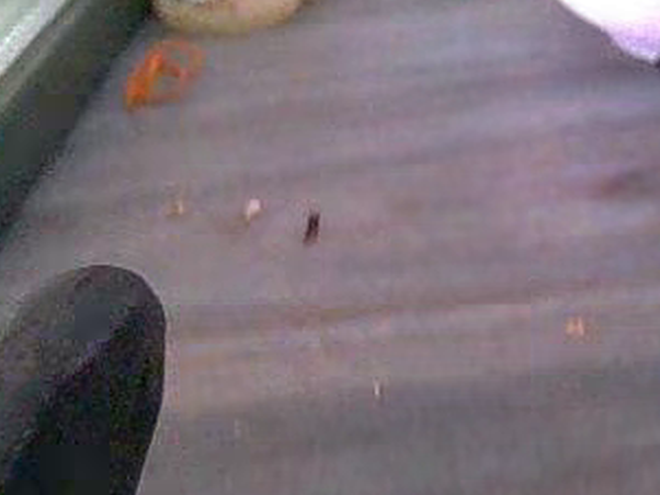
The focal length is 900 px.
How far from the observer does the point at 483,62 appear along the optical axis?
289 mm

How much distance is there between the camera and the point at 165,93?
29.5cm

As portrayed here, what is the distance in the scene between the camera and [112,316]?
8.7 cm

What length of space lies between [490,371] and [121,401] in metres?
0.10

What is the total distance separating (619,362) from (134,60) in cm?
21.0

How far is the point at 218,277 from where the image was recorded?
21.0 cm

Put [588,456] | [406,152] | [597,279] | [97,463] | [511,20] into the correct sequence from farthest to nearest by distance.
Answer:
[511,20], [406,152], [597,279], [588,456], [97,463]

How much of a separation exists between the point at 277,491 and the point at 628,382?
0.07 meters

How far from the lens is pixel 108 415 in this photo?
8.3 centimetres

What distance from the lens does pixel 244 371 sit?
18.2cm

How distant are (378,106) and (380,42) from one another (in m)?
0.05

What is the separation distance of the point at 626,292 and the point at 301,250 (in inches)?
2.97

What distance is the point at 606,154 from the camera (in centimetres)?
23.4

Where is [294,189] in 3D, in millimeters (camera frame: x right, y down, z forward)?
(-9, -15, 238)

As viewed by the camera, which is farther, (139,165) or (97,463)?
(139,165)

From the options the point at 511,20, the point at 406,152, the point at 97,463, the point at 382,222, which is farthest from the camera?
the point at 511,20

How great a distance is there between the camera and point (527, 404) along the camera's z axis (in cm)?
16.6

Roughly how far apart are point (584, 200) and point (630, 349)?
5.5 cm

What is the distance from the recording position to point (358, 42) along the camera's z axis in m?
0.32

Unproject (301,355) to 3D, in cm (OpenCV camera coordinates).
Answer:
(-0.6, 2.2, 18.4)

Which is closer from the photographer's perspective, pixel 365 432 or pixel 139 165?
pixel 365 432

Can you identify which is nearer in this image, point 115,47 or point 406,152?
point 406,152

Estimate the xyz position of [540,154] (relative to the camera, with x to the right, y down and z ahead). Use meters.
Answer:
(0.057, -0.025, 0.238)
